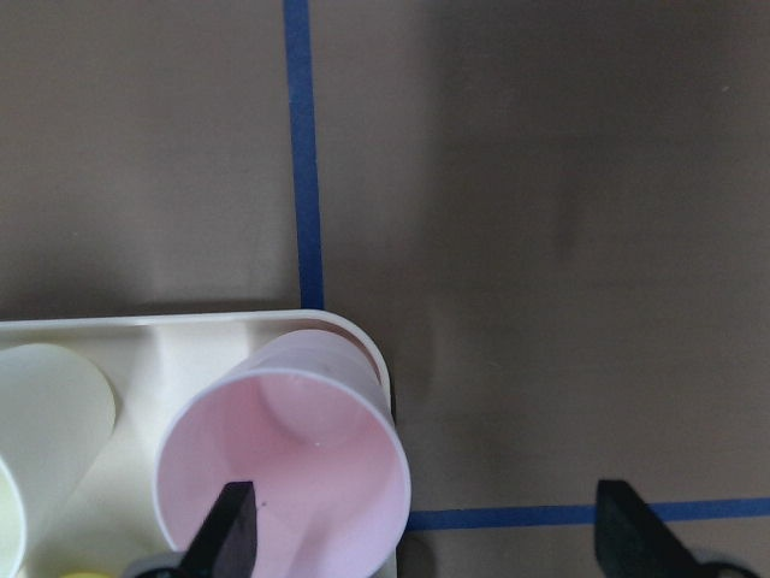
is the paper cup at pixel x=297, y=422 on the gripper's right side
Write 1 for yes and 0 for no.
0
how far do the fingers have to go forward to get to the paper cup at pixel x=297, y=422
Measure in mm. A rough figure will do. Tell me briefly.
Close to 88 millimeters.
